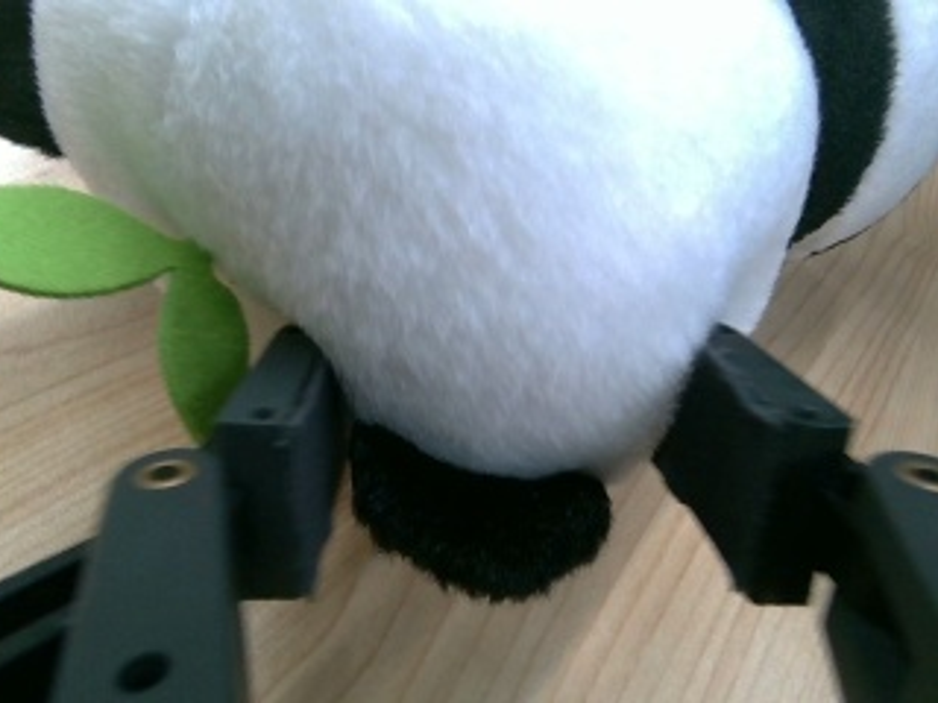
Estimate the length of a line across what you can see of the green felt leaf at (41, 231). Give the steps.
Actual size ≈ 1.7 cm
Endpoints: (41, 186), (41, 294)
Apparent size = 294 - 186 = 108 px
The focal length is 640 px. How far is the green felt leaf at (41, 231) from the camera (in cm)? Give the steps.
Distance = focal length * actual size / apparent size = 640 * 1.7 / 108 = 10.1 cm
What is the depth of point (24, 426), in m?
0.135
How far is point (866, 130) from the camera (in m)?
0.120
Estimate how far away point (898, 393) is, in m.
0.215
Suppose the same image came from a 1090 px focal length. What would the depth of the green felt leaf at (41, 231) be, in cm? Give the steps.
Distance = focal length * actual size / apparent size = 1090 * 1.7 / 108 = 17.2 cm
